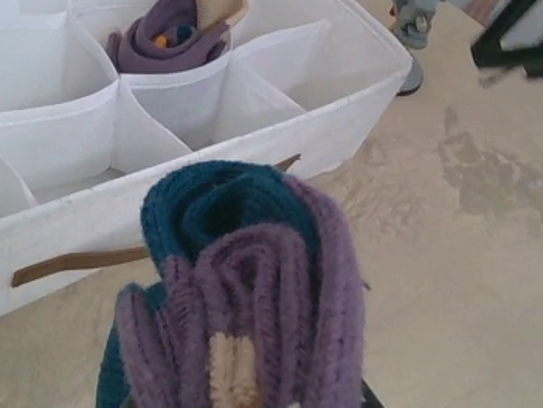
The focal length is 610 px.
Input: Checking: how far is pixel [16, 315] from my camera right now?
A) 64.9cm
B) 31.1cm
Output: B
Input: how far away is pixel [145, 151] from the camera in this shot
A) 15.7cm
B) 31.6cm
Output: B
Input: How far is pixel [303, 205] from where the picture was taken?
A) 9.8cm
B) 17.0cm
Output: A
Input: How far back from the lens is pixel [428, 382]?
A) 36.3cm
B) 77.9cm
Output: A
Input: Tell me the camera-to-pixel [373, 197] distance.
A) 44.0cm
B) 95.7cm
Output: A
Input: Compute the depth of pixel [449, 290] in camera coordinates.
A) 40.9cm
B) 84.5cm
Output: A
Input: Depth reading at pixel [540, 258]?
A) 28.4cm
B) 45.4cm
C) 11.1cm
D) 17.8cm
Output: B
